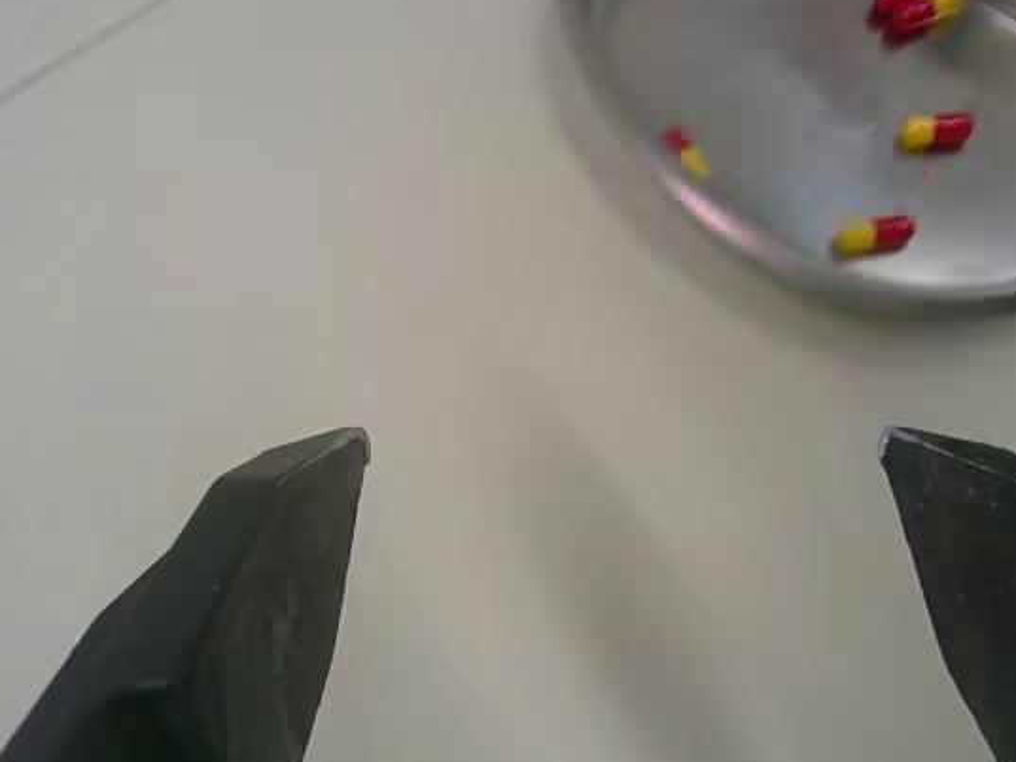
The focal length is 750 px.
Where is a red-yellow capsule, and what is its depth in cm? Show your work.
Position in the image: (859, 239)
Edge pixels: (834, 241), (913, 232)
Span in the image = sqrt((913 - 834)^2 + (241 - 232)^2) = 80 px
Physical span ≈ 1.9 cm
Depth = focal length * physical span / span in the image = 750 * 1.9 / 80 = 17.8 cm
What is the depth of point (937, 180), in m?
0.20
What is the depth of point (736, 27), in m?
0.22
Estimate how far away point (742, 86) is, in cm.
21.8
